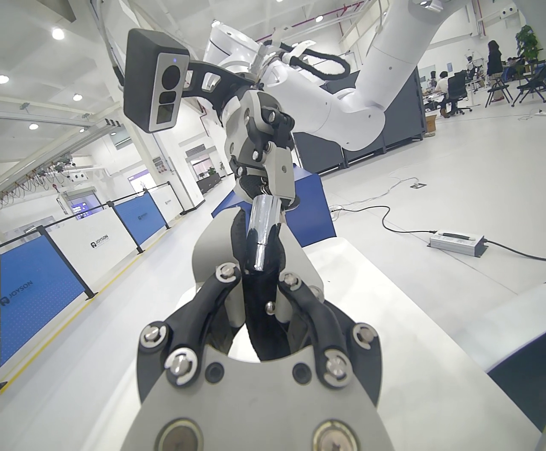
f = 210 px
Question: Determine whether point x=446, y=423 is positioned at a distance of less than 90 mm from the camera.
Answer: Nope

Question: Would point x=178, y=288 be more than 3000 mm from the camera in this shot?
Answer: Nope

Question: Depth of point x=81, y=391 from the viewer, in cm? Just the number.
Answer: 128.1

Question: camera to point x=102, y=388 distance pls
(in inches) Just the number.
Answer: 49.5

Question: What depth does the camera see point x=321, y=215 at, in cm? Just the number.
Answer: 73.4

